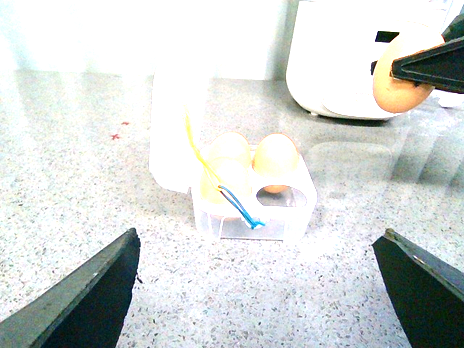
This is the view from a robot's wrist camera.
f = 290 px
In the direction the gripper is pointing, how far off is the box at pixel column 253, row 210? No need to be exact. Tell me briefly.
Something like 4 in.
